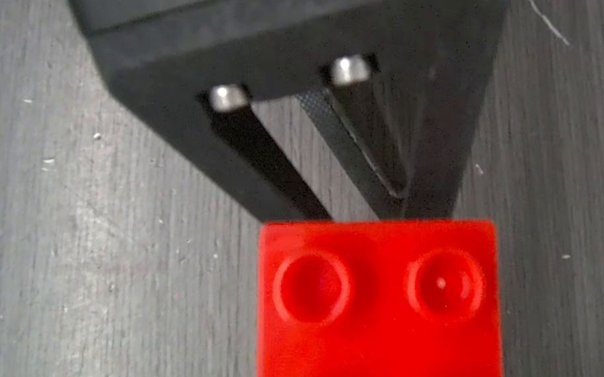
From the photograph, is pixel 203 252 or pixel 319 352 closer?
pixel 319 352

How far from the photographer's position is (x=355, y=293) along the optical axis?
6.5 cm

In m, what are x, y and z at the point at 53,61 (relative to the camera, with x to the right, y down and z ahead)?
(-0.085, -0.042, 0.180)

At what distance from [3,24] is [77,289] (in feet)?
0.304

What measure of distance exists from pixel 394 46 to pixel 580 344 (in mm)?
130

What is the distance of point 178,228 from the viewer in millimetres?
165

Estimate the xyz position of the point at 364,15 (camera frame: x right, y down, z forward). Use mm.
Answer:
(10, -24, 67)

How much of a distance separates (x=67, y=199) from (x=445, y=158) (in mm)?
136

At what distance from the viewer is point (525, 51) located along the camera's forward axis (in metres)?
0.156

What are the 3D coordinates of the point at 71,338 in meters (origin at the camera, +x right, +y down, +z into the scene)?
(-0.072, 0.046, 0.164)

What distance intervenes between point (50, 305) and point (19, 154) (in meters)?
0.050

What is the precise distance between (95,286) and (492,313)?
140mm

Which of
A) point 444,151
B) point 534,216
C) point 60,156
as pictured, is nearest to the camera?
point 444,151

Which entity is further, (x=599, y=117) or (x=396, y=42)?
(x=599, y=117)

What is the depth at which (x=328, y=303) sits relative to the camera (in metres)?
0.065

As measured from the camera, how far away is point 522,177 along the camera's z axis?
15.0 cm

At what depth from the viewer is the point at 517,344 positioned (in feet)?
0.467

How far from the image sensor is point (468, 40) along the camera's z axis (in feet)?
0.220

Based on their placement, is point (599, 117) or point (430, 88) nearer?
point (430, 88)

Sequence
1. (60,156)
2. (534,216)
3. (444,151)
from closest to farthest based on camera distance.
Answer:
(444,151)
(534,216)
(60,156)

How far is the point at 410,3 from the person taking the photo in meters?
0.064

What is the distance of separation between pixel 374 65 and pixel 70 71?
0.458 ft

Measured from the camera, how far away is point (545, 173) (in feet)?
0.489
